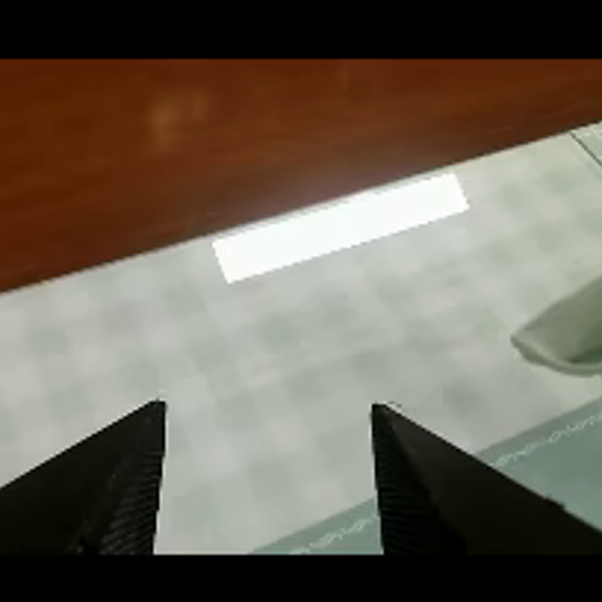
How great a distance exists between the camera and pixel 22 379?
713mm

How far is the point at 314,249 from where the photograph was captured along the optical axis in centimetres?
85.8

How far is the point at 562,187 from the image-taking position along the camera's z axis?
38.49 inches

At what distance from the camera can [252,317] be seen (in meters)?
0.791

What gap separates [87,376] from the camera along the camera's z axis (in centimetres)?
72.4

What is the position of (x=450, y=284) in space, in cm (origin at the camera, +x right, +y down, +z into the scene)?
(17.8, -1.9, 85.5)

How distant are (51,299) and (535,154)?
0.678 meters

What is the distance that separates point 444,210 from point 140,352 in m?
0.431

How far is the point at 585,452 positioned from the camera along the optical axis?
2.467ft

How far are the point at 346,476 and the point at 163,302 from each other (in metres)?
0.277

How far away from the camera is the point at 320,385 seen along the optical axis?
2.475 feet

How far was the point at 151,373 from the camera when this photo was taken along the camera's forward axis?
2.415 ft

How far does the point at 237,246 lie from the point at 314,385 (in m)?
0.201

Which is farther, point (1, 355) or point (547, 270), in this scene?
point (547, 270)

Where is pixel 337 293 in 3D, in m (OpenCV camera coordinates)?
(0.043, -0.008, 0.826)

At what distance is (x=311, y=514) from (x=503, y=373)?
0.904 feet

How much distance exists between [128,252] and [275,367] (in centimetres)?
23.5

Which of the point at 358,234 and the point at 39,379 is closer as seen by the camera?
the point at 39,379

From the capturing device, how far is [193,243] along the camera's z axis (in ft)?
2.759

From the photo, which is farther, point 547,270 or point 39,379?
point 547,270

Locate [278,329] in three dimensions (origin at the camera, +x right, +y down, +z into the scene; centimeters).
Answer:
(-2.5, 3.1, 78.8)
